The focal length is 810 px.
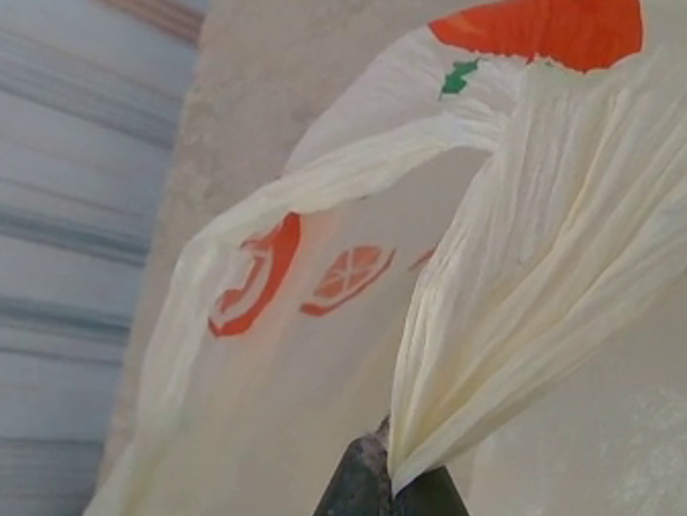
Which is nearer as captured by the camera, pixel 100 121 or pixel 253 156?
pixel 253 156

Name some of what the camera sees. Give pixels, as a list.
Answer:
- bag (653,176)

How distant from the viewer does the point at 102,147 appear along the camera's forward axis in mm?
735

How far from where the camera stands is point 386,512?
7.6 cm

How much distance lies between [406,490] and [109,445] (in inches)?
26.18

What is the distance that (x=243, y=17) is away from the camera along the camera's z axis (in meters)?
0.664

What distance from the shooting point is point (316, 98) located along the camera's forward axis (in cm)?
57.4

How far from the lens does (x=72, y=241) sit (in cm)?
72.3

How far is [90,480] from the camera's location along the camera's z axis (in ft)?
2.486

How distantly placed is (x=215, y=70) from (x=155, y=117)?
118mm

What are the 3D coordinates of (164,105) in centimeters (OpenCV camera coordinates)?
(-17.2, -14.7, 77.2)

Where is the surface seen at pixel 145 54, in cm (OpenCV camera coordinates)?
(-18.6, -19.2, 75.4)

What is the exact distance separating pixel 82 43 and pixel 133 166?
118 mm

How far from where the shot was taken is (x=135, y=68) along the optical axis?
749 mm

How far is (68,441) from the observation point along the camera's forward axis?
2.420 ft

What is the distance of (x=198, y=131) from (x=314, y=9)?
0.491ft
